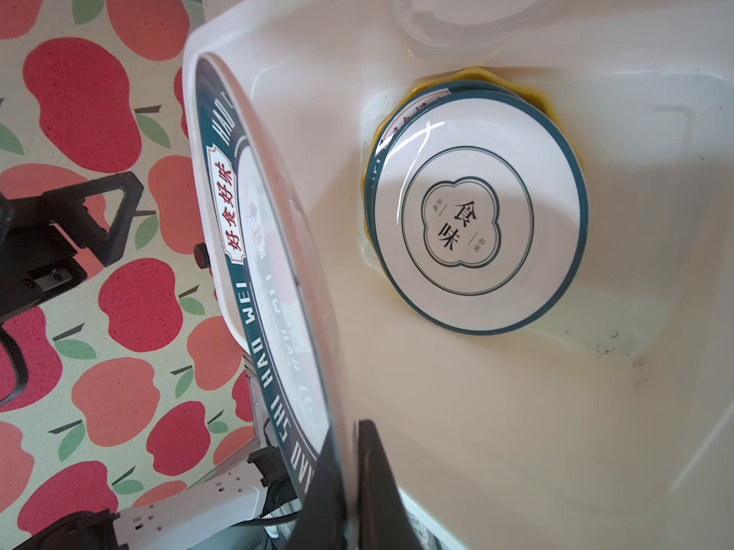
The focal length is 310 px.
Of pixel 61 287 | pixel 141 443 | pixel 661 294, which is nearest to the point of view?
pixel 61 287

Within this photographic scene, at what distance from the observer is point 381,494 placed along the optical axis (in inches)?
2.66

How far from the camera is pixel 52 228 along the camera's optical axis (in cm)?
19.4

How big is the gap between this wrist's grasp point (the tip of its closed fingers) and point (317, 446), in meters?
0.050

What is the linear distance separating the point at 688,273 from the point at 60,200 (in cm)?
41.1

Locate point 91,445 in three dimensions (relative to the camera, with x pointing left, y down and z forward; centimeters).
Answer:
(54.6, 31.5, 58.1)

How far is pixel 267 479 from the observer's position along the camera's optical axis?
0.464m

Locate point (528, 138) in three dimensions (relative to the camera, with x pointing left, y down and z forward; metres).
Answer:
(-0.104, -0.083, 0.206)

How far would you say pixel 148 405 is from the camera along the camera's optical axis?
64.4 centimetres

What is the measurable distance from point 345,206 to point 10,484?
0.735 m

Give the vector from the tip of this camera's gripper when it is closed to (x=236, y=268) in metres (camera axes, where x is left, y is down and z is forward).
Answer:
(0.077, -0.052, 0.094)

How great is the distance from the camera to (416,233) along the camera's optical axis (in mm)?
290

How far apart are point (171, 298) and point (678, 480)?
732mm

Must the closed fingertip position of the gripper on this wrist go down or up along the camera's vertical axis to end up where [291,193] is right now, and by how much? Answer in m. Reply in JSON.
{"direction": "up", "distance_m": 0.067}

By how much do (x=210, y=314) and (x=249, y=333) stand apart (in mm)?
584

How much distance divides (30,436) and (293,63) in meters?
0.725

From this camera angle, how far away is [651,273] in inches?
8.64

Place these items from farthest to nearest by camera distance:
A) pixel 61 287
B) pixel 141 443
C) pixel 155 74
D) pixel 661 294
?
pixel 141 443 → pixel 155 74 → pixel 661 294 → pixel 61 287

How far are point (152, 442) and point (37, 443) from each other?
0.197 meters

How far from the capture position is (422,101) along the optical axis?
24.6 cm

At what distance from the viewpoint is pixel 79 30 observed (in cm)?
43.9

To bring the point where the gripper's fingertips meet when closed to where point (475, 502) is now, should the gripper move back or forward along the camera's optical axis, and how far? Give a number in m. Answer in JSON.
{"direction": "forward", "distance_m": 0.073}

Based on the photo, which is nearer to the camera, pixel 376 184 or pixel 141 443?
pixel 376 184

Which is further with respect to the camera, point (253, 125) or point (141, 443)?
point (141, 443)

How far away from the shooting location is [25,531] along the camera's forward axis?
534 millimetres

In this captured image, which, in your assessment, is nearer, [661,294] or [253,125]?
[253,125]

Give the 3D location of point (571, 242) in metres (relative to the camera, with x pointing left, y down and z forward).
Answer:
(-0.133, -0.020, 0.211)
